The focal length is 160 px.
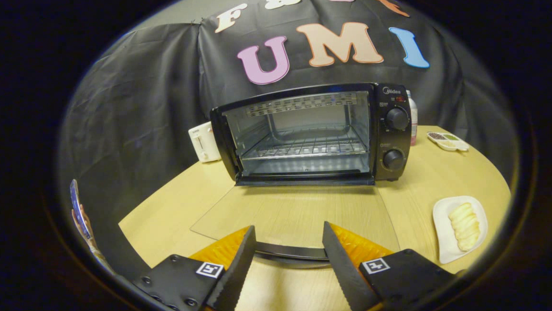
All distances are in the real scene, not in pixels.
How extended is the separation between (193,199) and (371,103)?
441 mm

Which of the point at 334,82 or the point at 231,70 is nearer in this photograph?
the point at 334,82

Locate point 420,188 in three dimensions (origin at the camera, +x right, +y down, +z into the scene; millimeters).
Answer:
(266, 64, 188)

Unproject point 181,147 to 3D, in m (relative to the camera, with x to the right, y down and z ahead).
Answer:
(-0.587, -0.070, 0.840)

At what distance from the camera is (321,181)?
264mm

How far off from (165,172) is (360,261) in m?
0.97

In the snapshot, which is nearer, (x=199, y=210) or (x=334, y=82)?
(x=199, y=210)

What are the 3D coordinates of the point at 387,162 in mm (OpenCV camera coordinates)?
(177, 9, 203)

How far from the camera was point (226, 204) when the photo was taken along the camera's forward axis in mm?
297

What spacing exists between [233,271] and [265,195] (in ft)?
0.78

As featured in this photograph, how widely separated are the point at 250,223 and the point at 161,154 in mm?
802

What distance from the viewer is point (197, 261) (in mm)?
63

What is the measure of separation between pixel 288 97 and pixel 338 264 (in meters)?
0.24

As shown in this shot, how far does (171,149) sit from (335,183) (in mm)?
907

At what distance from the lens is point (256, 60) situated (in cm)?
68.1

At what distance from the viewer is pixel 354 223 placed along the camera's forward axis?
7.11 inches

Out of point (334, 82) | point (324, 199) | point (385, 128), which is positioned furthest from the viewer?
point (334, 82)

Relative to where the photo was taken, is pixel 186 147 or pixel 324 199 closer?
pixel 324 199

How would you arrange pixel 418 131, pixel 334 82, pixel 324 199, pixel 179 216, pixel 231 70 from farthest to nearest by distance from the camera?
pixel 231 70 > pixel 334 82 > pixel 418 131 > pixel 179 216 > pixel 324 199

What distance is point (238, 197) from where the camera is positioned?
31.1 cm

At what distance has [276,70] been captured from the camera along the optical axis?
0.67m

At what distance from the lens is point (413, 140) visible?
33.8cm

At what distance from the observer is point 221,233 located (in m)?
0.22
